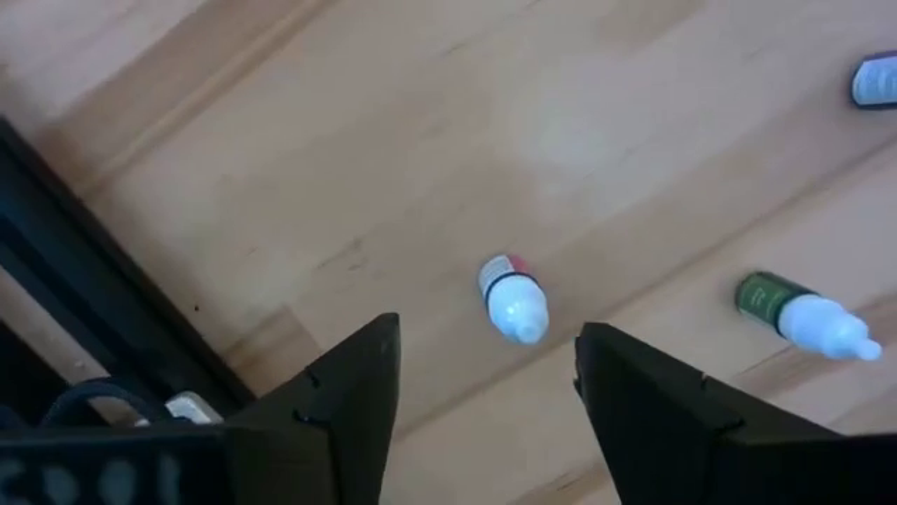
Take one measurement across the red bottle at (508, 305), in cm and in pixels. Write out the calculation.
Real span ~ 1.9 cm
Edge pixels: (492, 322), (534, 279)
Span in pixels = sqrt((534 - 492)**2 + (322 - 279)**2) = 60 px
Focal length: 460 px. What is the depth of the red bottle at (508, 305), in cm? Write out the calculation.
Distance from the camera = focal length * real span / span in pixels = 460 * 1.9 / 60 = 14.6 cm
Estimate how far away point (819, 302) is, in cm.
14.4
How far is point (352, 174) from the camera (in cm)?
15.6
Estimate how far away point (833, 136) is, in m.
0.161
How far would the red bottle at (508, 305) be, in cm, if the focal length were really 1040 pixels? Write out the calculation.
Distance from the camera = focal length * real span / span in pixels = 1040 * 1.9 / 60 = 32.9 cm
